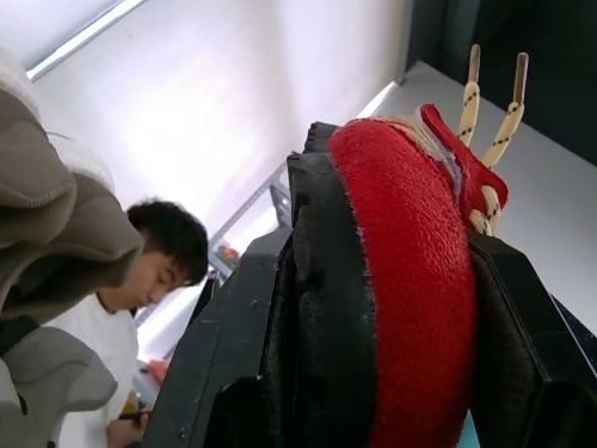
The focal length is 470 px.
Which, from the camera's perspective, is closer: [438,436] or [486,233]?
[438,436]

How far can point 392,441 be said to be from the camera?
6.3cm

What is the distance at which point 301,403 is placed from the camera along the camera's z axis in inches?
2.58

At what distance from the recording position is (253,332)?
0.06m

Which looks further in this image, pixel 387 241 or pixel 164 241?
pixel 164 241

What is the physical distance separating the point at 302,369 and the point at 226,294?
0.02 meters

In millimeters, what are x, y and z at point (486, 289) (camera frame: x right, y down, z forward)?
(29, 10, 70)

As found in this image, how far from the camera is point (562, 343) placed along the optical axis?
60mm

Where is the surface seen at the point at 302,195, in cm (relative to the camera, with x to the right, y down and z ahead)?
(0.1, -0.5, 8.0)

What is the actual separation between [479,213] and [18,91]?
207 millimetres

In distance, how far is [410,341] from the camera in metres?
0.06

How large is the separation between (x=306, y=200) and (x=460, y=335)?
3.2 cm

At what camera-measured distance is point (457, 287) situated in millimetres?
68

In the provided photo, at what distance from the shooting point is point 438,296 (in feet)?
0.22

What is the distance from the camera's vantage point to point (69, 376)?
255 millimetres

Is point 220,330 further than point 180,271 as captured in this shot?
No

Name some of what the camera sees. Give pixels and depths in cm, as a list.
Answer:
- red shoe (411, 281): 6.6 cm
